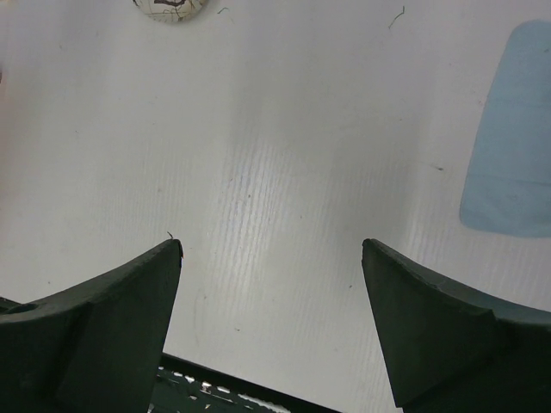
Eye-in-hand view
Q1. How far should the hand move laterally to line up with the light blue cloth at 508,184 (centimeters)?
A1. 16.0 right

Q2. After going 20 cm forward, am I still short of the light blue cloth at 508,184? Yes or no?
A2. No

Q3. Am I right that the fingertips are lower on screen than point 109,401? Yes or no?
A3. No

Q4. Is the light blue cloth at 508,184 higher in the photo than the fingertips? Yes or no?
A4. Yes

